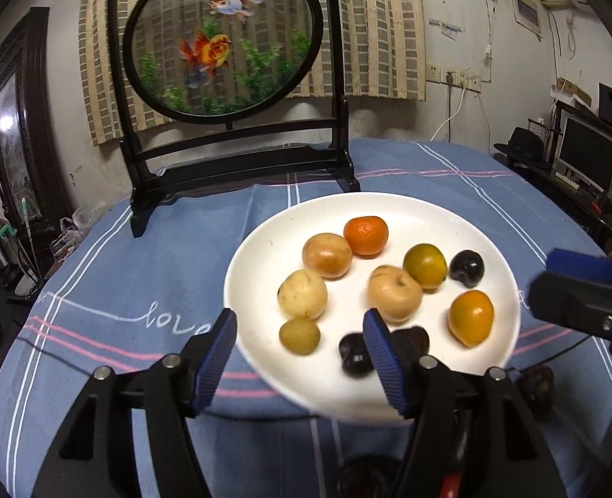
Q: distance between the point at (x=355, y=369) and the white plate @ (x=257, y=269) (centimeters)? Close to 13.0cm.
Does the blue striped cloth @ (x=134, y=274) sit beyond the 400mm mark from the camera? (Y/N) N.
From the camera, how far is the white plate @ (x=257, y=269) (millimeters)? I'd say 232mm.
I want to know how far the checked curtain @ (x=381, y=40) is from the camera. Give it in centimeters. About 61.8cm from the camera.
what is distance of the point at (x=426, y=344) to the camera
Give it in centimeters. It's roughly 14.6cm from the lens.
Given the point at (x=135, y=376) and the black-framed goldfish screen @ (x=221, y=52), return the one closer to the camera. The point at (x=135, y=376).
